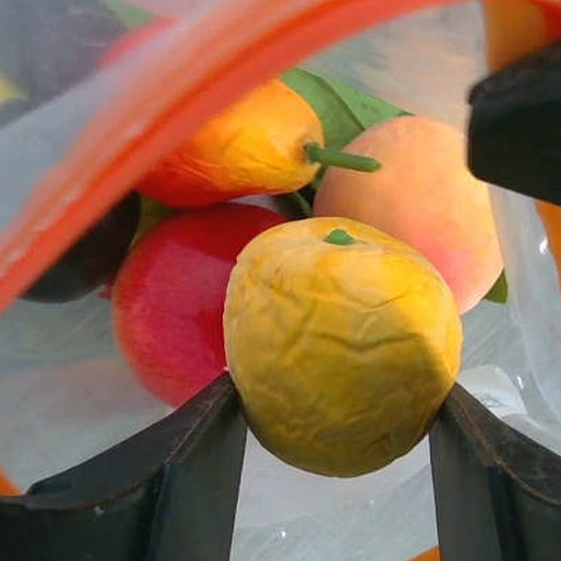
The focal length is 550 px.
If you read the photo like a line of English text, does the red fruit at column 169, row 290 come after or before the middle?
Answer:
before
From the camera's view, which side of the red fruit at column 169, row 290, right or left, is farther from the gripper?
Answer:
left
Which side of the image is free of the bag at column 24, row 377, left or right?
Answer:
right
